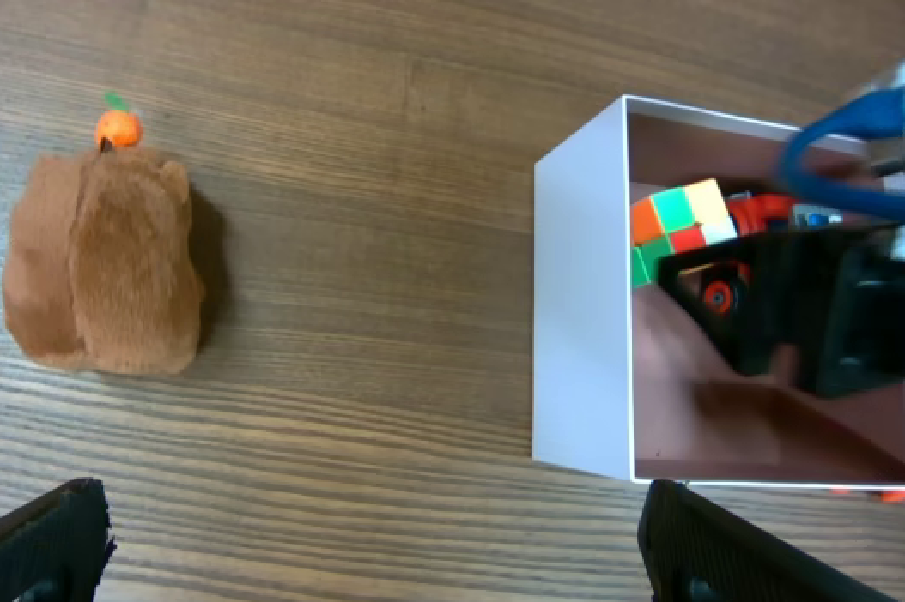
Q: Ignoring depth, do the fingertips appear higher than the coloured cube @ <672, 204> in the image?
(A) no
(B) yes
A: A
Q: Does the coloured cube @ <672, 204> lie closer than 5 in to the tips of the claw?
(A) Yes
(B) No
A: B
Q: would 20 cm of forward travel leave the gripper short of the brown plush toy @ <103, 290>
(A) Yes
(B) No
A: B
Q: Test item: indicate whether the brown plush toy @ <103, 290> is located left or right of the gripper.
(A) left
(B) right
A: A
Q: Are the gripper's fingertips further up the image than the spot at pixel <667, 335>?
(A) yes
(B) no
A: B
